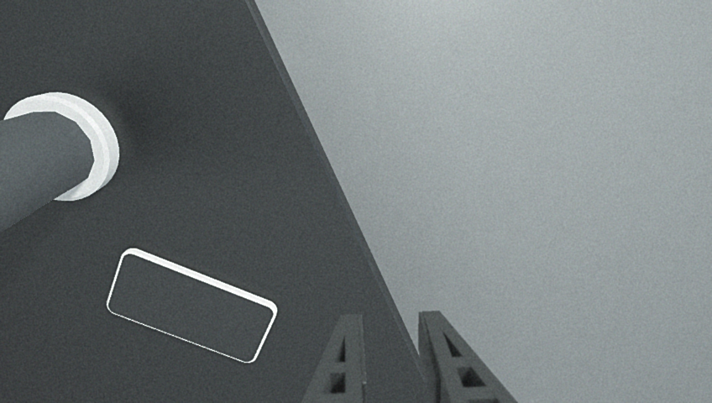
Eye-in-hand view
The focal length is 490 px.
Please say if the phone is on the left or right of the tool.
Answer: left
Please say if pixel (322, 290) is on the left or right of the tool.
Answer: left
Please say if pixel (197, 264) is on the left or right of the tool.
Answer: left
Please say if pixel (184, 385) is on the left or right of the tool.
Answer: left
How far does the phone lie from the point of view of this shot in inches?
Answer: ~18.4 inches
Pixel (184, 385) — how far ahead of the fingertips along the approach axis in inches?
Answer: ~11.8 inches
